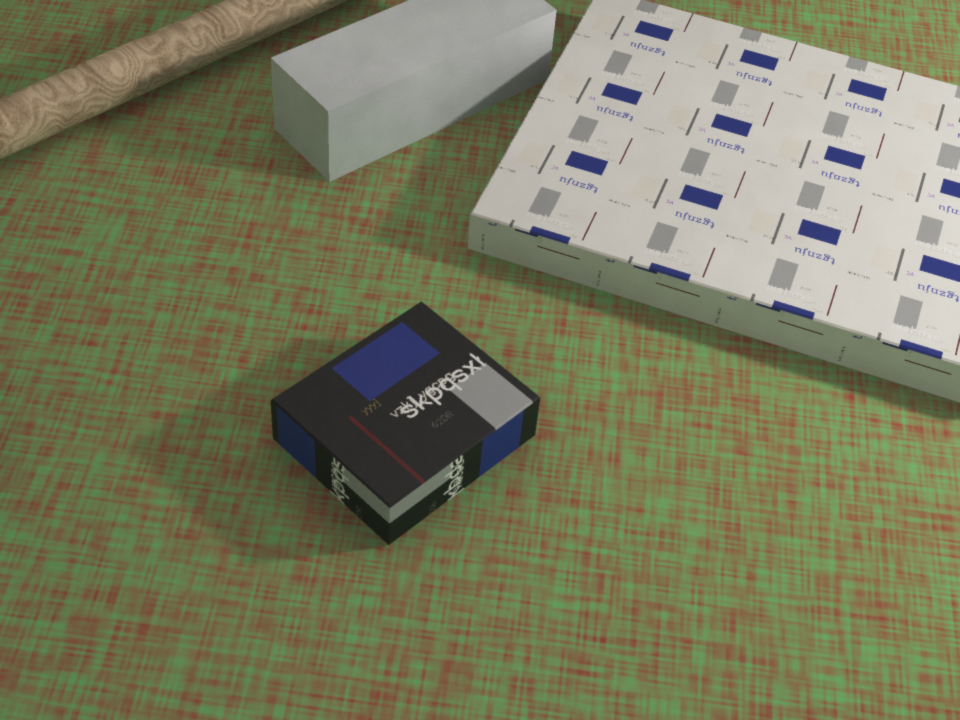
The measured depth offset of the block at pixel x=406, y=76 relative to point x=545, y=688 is 6.1 inches.
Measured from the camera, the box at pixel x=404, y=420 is 23.3 inches away.
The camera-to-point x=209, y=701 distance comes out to 21.1 inches.
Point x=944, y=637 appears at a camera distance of 22.6 inches.
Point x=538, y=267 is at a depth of 26.9 inches.
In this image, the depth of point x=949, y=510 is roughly 24.1 inches.
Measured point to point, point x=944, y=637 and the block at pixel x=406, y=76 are 13.4 inches apart.
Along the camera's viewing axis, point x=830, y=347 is 25.8 inches out.
